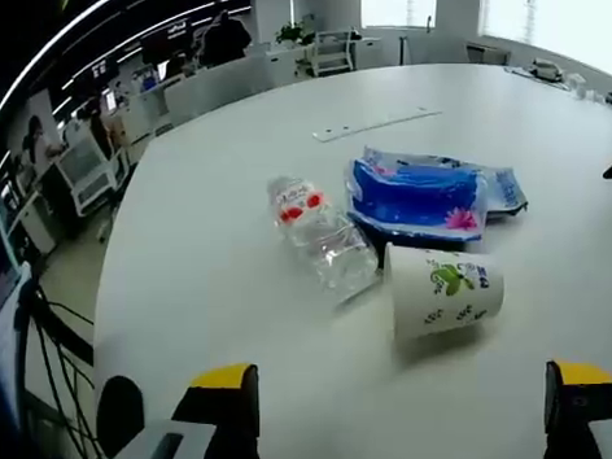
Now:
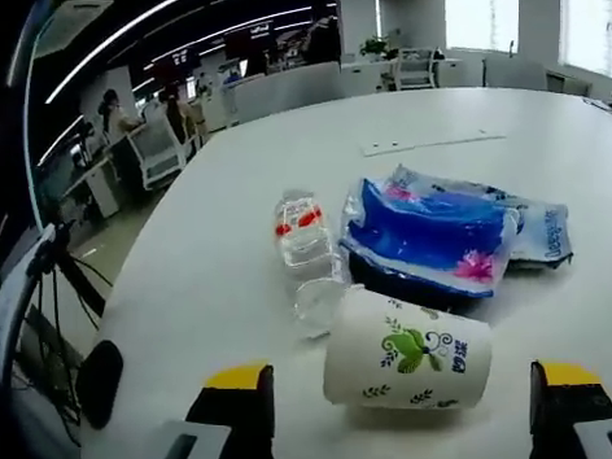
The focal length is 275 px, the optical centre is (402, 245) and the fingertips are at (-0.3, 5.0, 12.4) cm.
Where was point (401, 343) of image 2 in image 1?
[443, 274]
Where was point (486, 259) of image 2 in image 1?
[466, 213]
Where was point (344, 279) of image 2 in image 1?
[366, 244]
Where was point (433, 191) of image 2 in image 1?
[399, 165]
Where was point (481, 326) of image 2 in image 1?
[487, 256]
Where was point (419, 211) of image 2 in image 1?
[408, 182]
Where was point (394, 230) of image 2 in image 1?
[387, 200]
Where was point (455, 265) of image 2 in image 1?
[444, 220]
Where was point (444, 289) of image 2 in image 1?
[443, 239]
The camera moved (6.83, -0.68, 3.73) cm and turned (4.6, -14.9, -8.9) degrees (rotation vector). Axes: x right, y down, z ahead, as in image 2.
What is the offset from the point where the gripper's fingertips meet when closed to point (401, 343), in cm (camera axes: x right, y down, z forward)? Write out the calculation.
Match in image 1: (443, 274)
Lens distortion: small
Without the rotation = (443, 274) rotated by (-4.6, 14.9, 8.9) degrees = (514, 312)
Disparity in x = 514 - 401 = 113 px
Pixels from centre = 514 - 402 = 112 px
Depth = (focal length × move right - pixels from centre × move ahead) / disparity = (275 × 6.83 - 112 × 3.73) / 113 = (1878.25 - 417.76) / 113 = 1460.49 / 113 = 12.9 cm
Right of the camera ≈ 0.0 cm
Down from the camera ≈ 4.8 cm
Offset = (right, down, depth) - fingertips = (0.0, 4.8, 12.9) - (-0.3, 5.0, 12.4) = (0.3, -0.2, 0.5) cm
Between the fingers? yes
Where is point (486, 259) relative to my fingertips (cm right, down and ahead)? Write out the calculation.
Match in image 1: (466, 213)
Lens distortion: small
Without the rotation = (466, 213) rotated by (-4.6, 14.9, 8.9) degrees = (550, 250)
Disparity in x = 550 - 486 = 64 px
Pixels from centre = 550 - 402 = 148 px
Depth = (focal length × move right - pixels from centre × move ahead) / disparity = (275 × 6.83 - 148 × 3.73) / 64 = (1878.25 - 552.04) / 64 = 1326.21 / 64 = 20.7 cm
Right of the camera ≈ 6.6 cm
Down from the camera ≈ 1.1 cm
Offset = (right, down, depth) - fingertips = (6.6, 1.1, 20.7) - (-0.3, 5.0, 12.4) = (6.9, -3.9, 8.3) cm
Between the fingers? no
